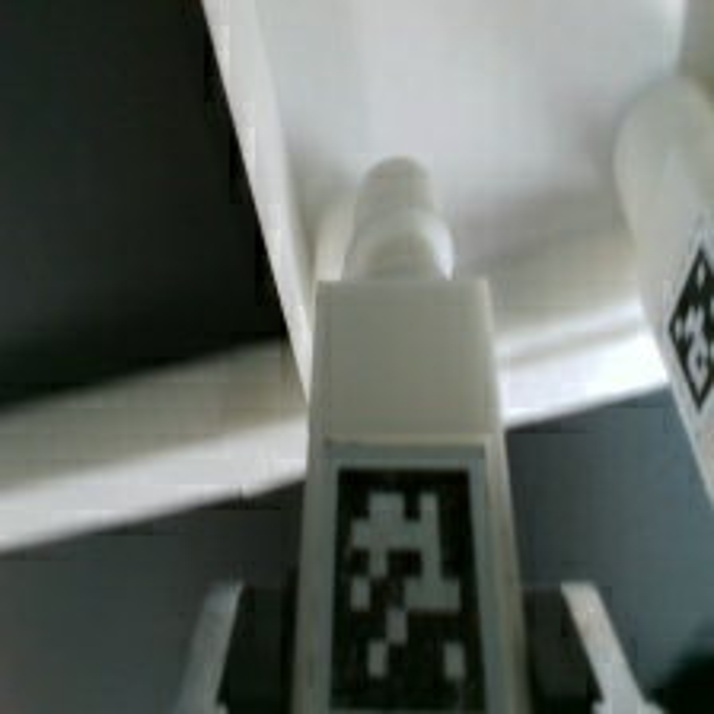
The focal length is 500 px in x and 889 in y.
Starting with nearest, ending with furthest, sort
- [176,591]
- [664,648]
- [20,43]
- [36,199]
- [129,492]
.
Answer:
[20,43], [36,199], [129,492], [176,591], [664,648]

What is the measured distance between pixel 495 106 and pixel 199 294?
127 mm

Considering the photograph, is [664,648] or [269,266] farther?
[664,648]

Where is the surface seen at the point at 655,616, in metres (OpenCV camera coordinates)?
(0.203, 0.103, 0.349)

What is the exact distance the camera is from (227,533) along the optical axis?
29.2 cm

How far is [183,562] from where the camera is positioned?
0.30 m

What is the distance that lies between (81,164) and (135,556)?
0.16m

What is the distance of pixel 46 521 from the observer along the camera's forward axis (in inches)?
8.99

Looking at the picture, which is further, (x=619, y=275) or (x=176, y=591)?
(x=176, y=591)

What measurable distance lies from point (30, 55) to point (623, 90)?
205 mm

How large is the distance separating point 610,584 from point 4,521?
1.119 feet

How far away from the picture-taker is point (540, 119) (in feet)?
0.60

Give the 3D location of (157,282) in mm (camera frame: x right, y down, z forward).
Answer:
(-85, -16, 211)

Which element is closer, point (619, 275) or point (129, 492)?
point (619, 275)

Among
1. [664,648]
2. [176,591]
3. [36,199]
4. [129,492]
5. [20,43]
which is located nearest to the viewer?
[20,43]

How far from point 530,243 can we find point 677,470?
14.0 centimetres

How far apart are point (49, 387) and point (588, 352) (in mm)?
237

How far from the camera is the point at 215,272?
8.26 inches

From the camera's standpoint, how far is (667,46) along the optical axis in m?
0.17

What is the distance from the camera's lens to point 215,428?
21.6 centimetres

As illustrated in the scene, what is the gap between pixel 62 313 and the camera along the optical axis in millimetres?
217

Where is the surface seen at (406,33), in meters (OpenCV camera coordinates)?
(0.015, -0.060, 0.170)

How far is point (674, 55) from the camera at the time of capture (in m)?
0.17
